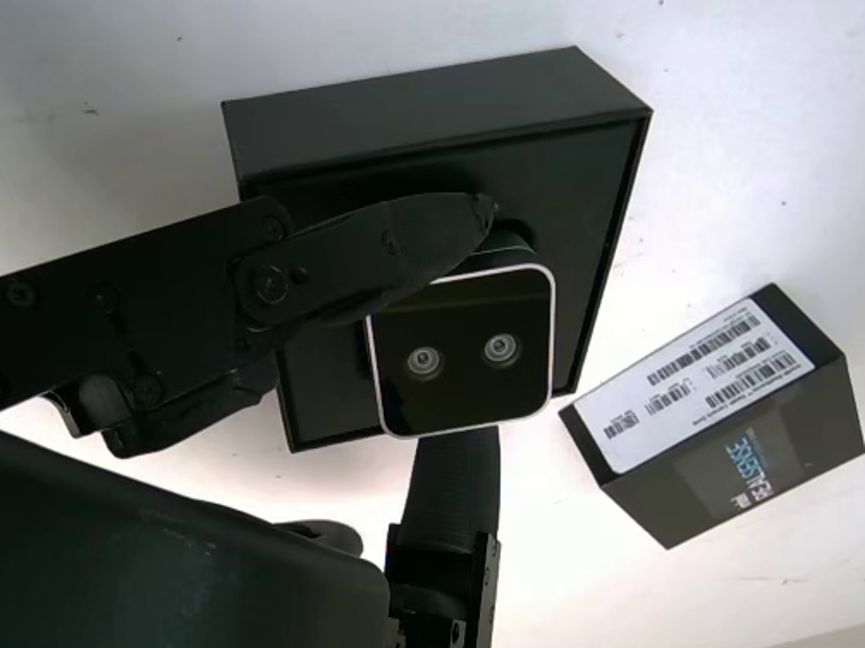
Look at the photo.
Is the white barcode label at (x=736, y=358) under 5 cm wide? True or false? True.
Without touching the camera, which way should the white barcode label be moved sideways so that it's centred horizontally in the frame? left
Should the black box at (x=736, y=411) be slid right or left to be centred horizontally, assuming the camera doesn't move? left
